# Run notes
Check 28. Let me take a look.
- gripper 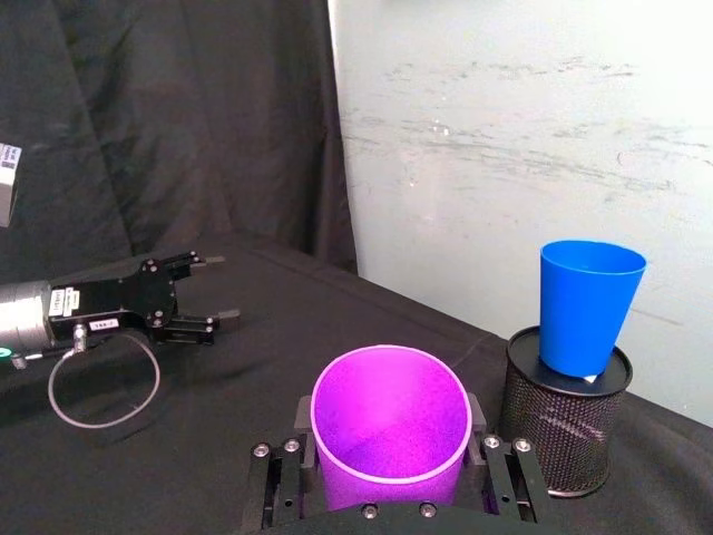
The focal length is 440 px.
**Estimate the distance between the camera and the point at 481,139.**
76.0 centimetres

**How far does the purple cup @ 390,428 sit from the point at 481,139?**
68.5 centimetres

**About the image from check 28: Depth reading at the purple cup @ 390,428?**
17.3 centimetres

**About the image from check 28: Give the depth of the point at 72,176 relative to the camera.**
69.1 centimetres

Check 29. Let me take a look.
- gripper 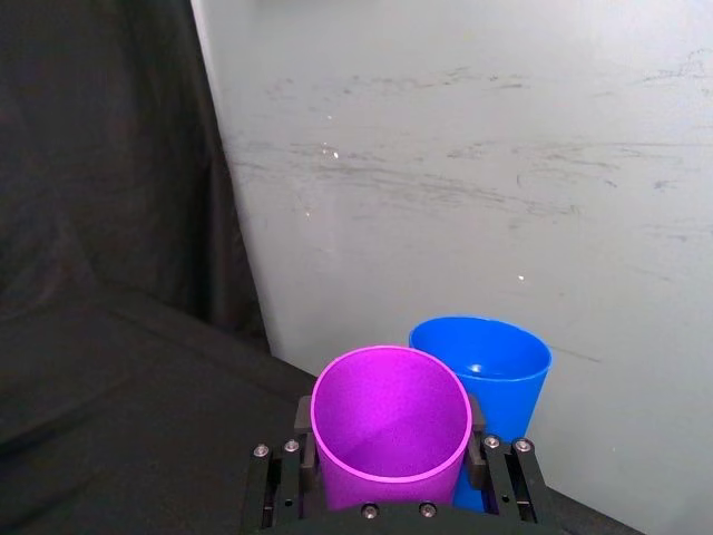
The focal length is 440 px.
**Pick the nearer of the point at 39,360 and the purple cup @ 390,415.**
the purple cup @ 390,415

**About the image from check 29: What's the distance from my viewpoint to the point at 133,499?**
34.4 centimetres

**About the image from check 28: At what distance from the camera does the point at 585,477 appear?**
31.7 centimetres

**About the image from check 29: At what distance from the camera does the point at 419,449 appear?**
17.1 centimetres

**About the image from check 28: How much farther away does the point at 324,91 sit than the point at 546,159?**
28.1 centimetres

